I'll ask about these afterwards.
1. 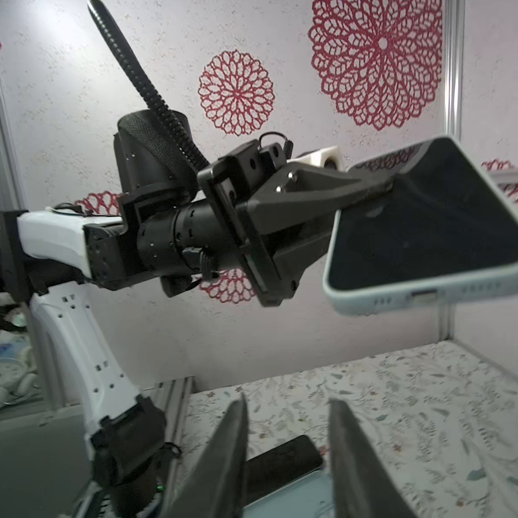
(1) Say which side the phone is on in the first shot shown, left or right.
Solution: right
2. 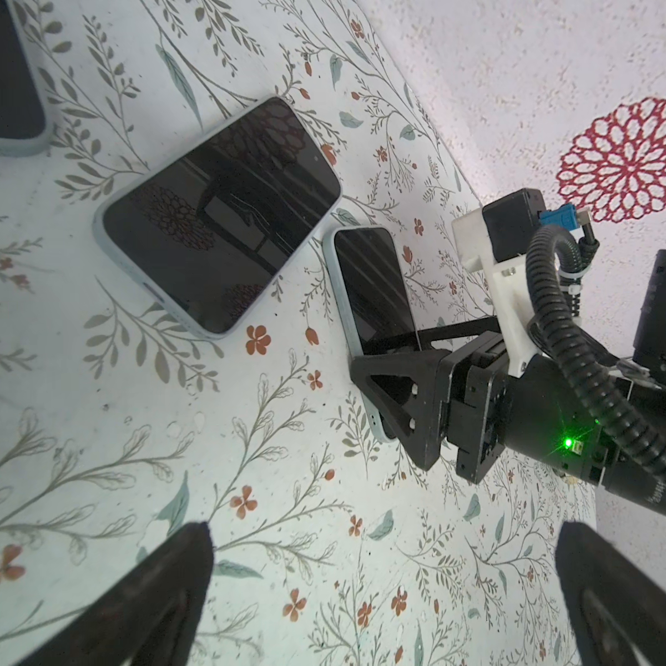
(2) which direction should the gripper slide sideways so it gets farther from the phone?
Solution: right
